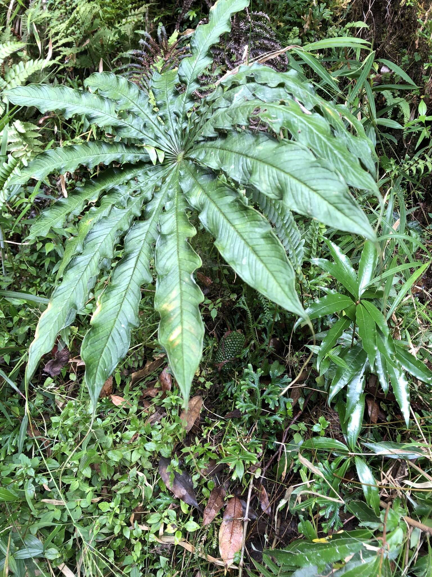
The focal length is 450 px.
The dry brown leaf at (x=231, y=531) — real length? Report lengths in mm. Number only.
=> 94
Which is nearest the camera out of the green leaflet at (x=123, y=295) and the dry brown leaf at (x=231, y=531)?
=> green leaflet
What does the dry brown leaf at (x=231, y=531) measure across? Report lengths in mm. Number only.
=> 31
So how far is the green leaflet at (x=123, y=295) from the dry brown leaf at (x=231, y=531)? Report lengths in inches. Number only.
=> 13.7
